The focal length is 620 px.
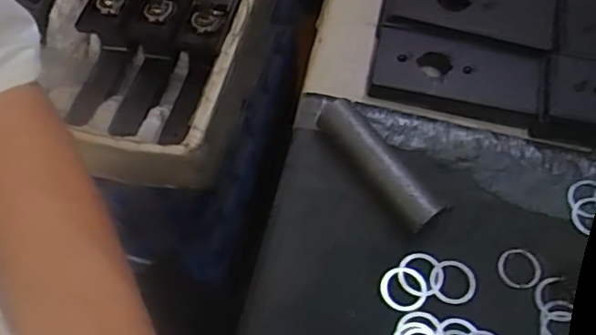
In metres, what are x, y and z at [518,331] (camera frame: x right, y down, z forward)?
(0.122, 0.091, 0.344)

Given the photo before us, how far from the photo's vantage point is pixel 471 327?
13.52 inches

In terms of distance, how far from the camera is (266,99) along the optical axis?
3.322 feet

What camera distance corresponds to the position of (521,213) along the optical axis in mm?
377

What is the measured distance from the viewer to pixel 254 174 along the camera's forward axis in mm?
1050

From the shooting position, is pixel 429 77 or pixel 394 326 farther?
pixel 429 77

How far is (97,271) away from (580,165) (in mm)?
296

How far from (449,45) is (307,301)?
191 millimetres

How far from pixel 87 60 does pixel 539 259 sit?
505 millimetres

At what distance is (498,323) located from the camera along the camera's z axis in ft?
1.13

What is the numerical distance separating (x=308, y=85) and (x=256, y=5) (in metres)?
0.24

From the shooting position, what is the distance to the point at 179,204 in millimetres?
807

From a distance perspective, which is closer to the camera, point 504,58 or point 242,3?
point 504,58

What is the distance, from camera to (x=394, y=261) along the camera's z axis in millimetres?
360

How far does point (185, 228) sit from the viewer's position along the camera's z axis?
2.645 ft

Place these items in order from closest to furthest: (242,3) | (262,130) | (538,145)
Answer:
(538,145)
(242,3)
(262,130)

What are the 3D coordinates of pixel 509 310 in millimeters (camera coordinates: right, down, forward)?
(119, 81, 349)

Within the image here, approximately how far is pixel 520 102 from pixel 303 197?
0.494ft

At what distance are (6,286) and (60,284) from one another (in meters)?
0.02

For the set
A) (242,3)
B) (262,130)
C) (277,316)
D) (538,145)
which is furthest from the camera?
(262,130)

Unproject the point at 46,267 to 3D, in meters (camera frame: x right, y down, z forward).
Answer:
(-0.115, 0.046, 0.284)

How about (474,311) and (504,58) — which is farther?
(504,58)

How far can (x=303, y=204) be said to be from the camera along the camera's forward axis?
37.5 cm
